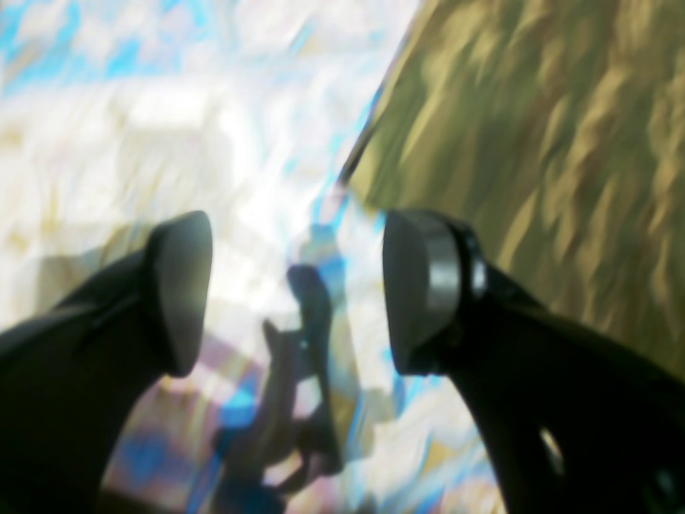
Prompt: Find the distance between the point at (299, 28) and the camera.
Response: 172 mm

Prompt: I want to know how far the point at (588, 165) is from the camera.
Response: 239 mm

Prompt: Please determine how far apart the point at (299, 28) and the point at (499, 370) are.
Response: 163 mm

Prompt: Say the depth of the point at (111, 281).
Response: 73 mm

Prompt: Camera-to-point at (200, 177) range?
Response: 142 mm

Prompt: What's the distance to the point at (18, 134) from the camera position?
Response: 119 mm

